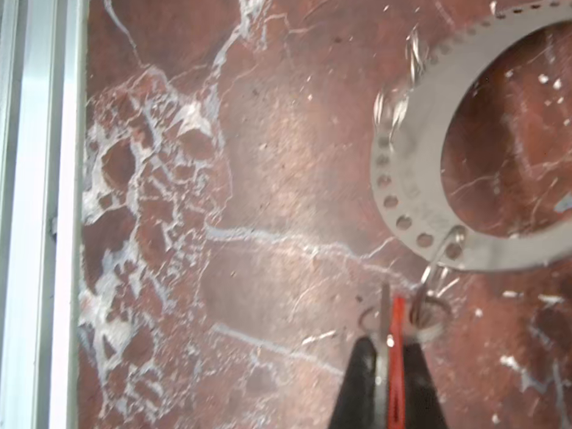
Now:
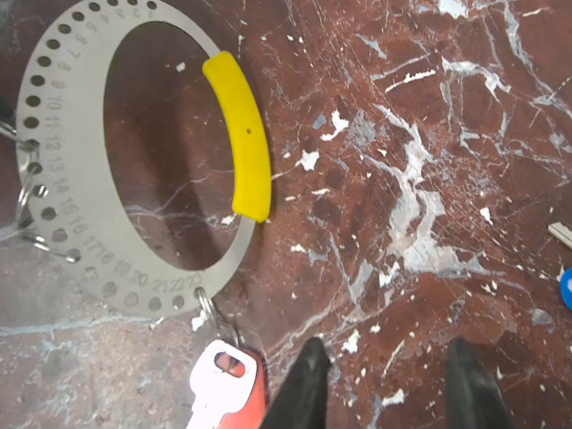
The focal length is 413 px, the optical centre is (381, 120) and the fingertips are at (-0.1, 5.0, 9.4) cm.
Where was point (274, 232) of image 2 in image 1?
[484, 330]
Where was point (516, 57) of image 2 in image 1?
out of view
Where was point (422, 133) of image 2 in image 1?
out of view
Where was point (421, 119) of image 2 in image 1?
out of view
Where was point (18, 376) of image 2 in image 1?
[229, 377]
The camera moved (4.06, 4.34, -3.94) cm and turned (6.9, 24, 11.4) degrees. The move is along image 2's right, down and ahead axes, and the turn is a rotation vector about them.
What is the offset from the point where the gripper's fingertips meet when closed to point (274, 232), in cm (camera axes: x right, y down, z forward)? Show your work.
Match in image 1: (484, 330)
Lens distortion: small
Corrected for the turn = (484, 330) rotated by (-6.9, -24, -11.4) degrees = (356, 379)
Disparity in y = 379 - 232 = 147 px
Pixels from centre = 379 - 120 = 259 px
Depth = (focal length * move down - pixels from centre * move ahead) / disparity = (413 * 4.34 - 259 * (-3.94)) / 147 = (1792.42 - (-1020.46)) / 147 = 2812.88 / 147 = 19.1 cm
Right of the camera ~ -4.9 cm
Down from the camera ~ 4.8 cm
Offset = (right, down, depth) - fingertips = (-4.9, 4.8, 19.1) - (-0.1, 5.0, 9.4) = (-4.8, -0.2, 9.7) cm
Between the fingers? no
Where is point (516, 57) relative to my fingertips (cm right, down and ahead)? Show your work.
Match in image 1: out of view, so can't triangulate
Depth by eye ~ 24.7 cm
Right of the camera ~ 8.1 cm
Down from the camera ~ -3.6 cm
Offset = (right, down, depth) - fingertips = (8.1, -3.6, 24.7) - (-0.1, 5.0, 9.4) = (8.2, -8.6, 15.3) cm
Between the fingers? no
